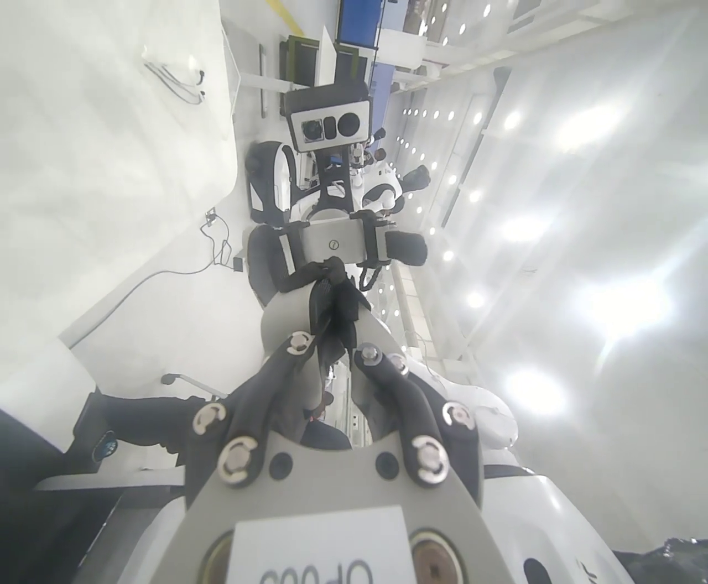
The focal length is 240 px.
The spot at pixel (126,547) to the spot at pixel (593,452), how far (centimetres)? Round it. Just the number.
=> 495
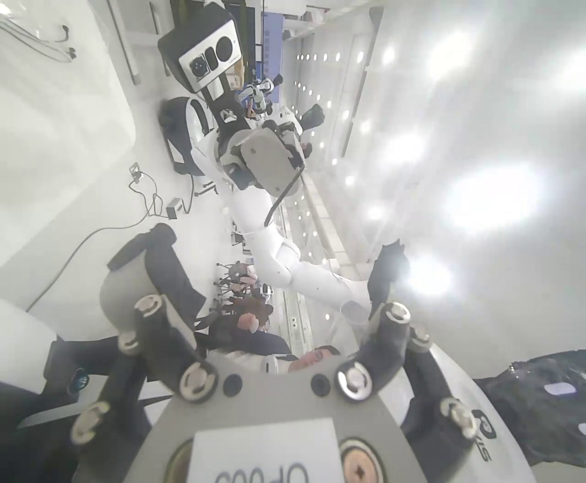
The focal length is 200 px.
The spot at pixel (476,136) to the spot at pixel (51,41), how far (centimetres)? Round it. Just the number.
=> 490
